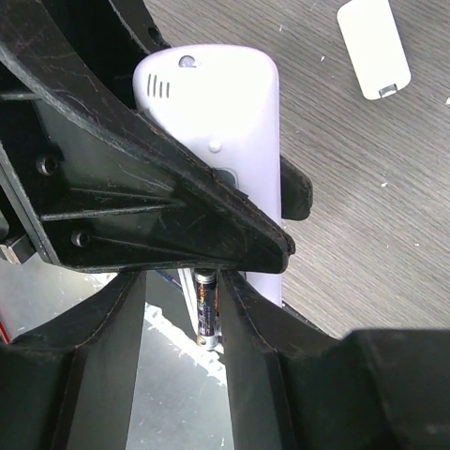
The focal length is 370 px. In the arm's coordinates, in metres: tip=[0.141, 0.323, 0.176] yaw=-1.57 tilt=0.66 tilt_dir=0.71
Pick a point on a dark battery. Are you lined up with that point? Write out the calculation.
Dark battery: pixel (206, 278)
Spot straight below the gripper: (278, 178)
Error right in the picture ~ 0.013 m, ignoring height (the point only appears left of the landing spot because of the viewpoint)
Error up in the picture ~ 0.000 m
Picture right, in the arm's axes = (cos(yaw), sin(yaw)) = (cos(-1.57), sin(-1.57)) = (0.001, -1.000)
Picture up, in the arm's axes = (-sin(yaw), cos(yaw)) = (1.000, 0.001)
Move = error right * picture right + error up * picture up = 0.013 * (0.001, -1.000) + 0.000 * (1.000, 0.001) = (0.000, -0.013) m
Target = tip + move = (0.141, 0.323) + (0.000, -0.013) = (0.141, 0.310) m
Distance to move = sqrt(0.000**2 + (-0.013)**2) = 0.013 m
Lined up (within 0.02 m)? 0.013 < 0.02, so yes
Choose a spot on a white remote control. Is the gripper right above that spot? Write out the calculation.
White remote control: pixel (212, 96)
Spot straight below the gripper: (278, 178)
Error right in the picture ~ 0.021 m, ignoring height (the point only appears left of the landing spot because of the viewpoint)
Error up in the picture ~ 0.068 m
Picture right, in the arm's axes = (cos(yaw), sin(yaw)) = (cos(-1.57), sin(-1.57)) = (0.001, -1.000)
Picture up, in the arm's axes = (-sin(yaw), cos(yaw)) = (1.000, 0.001)
Move = error right * picture right + error up * picture up = 0.021 * (0.001, -1.000) + 0.068 * (1.000, 0.001) = (0.068, -0.021) m
Target = tip + move = (0.141, 0.323) + (0.068, -0.021) = (0.209, 0.302) m
Distance to move = sqrt(0.068**2 + (-0.021)**2) = 0.071 m
Lined up (within 0.02 m)? 0.071 >= 0.02, so no
